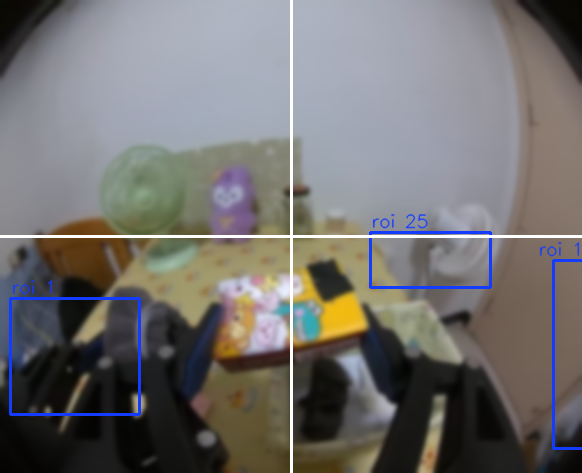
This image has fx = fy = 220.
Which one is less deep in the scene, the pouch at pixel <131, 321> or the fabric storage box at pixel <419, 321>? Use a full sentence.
Comparing the pouch at pixel <131, 321> with the fabric storage box at pixel <419, 321>, the nearer to the camera is the pouch.
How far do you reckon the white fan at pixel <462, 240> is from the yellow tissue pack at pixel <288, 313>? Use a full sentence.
The straight-line distance between the white fan at pixel <462, 240> and the yellow tissue pack at pixel <288, 313> is 72.6 cm.
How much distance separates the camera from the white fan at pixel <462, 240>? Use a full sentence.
In this image, the depth of the white fan at pixel <462, 240> is roughly 56.3 cm.
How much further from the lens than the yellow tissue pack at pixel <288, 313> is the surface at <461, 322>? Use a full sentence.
The camera's distance to the surface at <461, 322> is greater than its distance to the yellow tissue pack at pixel <288, 313> by 98.5 cm.
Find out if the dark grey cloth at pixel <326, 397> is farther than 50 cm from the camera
nope
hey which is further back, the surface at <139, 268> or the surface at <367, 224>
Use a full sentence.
Comparing how far the surface at <139, 268> and the surface at <367, 224> are from the camera, the farther is the surface at <367, 224>.
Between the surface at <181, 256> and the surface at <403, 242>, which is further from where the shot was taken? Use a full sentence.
Comparing the surface at <181, 256> and the surface at <403, 242>, the more distant object is the surface at <403, 242>.
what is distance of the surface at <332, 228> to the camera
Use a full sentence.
Looking through the camera, the surface at <332, 228> is about 63.1 cm away.
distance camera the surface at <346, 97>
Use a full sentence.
The range from the camera to the surface at <346, 97> is 54.7 cm.
